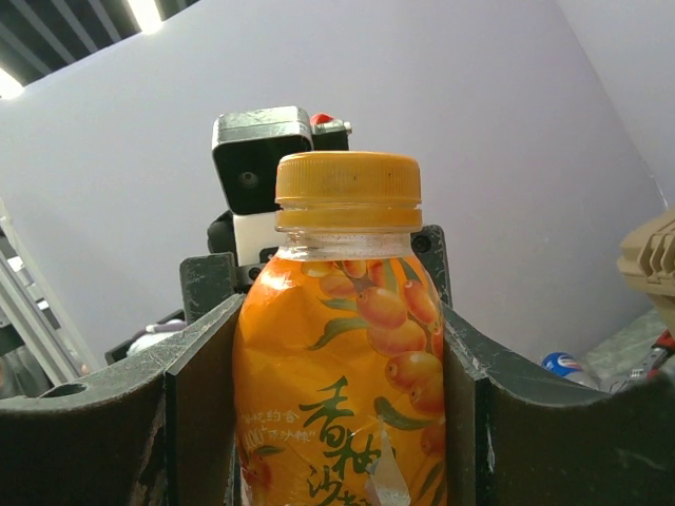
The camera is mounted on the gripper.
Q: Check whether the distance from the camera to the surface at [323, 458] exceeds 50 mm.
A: Yes
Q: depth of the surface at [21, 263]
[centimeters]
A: ~76.3 cm
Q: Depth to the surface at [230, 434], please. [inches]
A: ~3.5 in
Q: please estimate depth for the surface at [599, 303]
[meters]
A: ~0.810 m
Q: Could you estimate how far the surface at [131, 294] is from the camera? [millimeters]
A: ~764 mm
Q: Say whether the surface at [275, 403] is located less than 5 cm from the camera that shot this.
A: No
